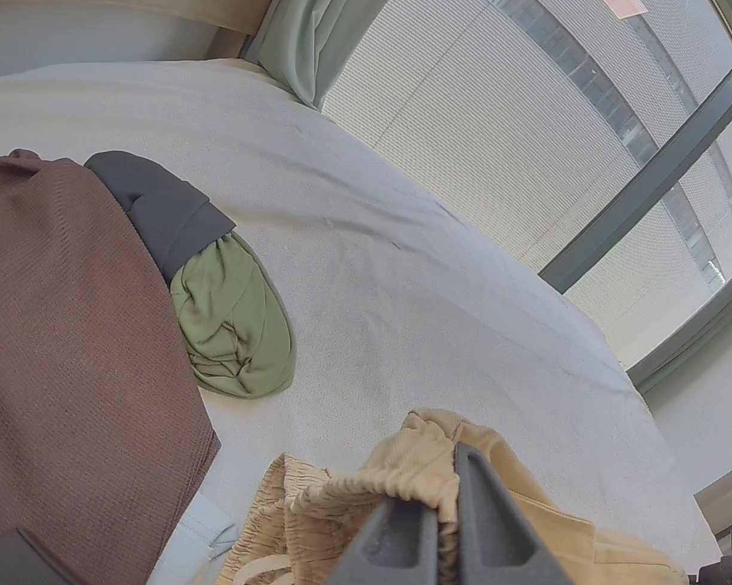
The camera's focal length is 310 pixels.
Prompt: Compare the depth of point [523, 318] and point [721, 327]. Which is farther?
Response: Point [721, 327]

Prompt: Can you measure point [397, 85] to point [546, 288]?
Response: 98.7 centimeters

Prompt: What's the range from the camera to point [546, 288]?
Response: 111.4 centimeters

